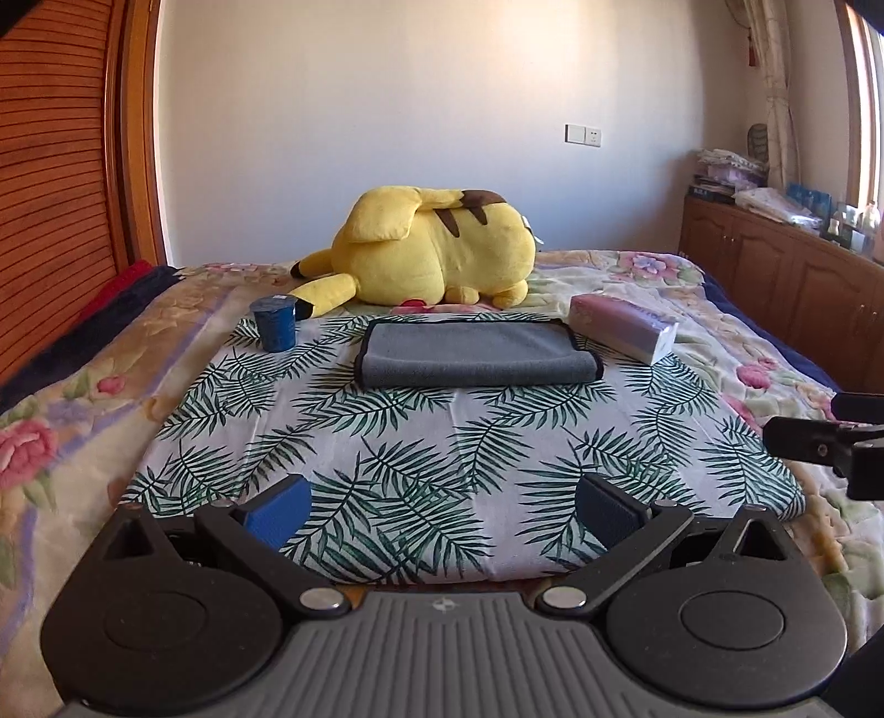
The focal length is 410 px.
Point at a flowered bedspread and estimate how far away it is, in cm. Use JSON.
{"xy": [93, 437], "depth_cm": 33.8}
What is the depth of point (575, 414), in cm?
41.8
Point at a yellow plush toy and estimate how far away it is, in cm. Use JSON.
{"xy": [406, 243], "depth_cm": 67.8}
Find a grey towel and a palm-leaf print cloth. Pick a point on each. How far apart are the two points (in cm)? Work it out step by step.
Grey towel: at (419, 347), depth ≈ 52.6 cm
Palm-leaf print cloth: at (434, 484), depth ≈ 32.6 cm
Offset across the image ≈ 13.0 cm
Depth offset = 52.6 - 32.6 = 20.0 cm
Distance = sqrt(offset across the image^2 + depth offset^2) = sqrt(13.0^2 + 20.0^2) = 23.9 cm
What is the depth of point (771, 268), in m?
1.125
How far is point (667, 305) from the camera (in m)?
0.796
